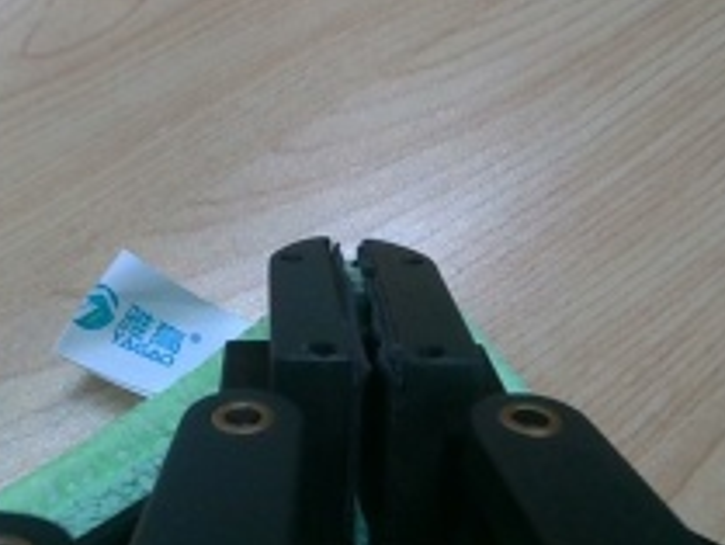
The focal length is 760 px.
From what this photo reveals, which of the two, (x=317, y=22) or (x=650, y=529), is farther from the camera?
(x=317, y=22)

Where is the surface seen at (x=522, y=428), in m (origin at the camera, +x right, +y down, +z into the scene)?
(0.016, 0.016, 0.075)

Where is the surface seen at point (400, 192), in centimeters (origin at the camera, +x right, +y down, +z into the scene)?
(0.8, -1.7, 16.0)

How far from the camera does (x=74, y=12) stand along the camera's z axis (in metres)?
0.164

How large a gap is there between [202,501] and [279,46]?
0.129 metres

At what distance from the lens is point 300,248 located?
0.117 meters

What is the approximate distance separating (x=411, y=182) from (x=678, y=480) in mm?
78

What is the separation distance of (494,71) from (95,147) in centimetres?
9.2

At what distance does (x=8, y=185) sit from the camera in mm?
143

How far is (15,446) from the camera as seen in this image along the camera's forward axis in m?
0.122

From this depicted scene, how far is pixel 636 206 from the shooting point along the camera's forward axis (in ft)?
0.561

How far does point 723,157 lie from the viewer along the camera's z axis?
182mm

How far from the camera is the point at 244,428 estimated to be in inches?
2.90

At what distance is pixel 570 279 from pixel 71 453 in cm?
10.5

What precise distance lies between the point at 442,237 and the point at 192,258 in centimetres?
5.1

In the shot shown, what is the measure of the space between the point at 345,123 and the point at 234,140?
0.97 inches

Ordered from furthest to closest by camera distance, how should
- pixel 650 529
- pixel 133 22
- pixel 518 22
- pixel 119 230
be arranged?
pixel 518 22 > pixel 133 22 > pixel 119 230 > pixel 650 529

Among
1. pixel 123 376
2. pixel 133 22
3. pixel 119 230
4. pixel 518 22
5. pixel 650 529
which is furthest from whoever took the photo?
pixel 518 22

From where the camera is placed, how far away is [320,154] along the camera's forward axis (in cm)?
16.1

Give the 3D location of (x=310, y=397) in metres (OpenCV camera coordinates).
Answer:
(-0.006, 0.014, 0.084)

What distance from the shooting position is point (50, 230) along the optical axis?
0.141 meters

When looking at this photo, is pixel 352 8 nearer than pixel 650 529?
No
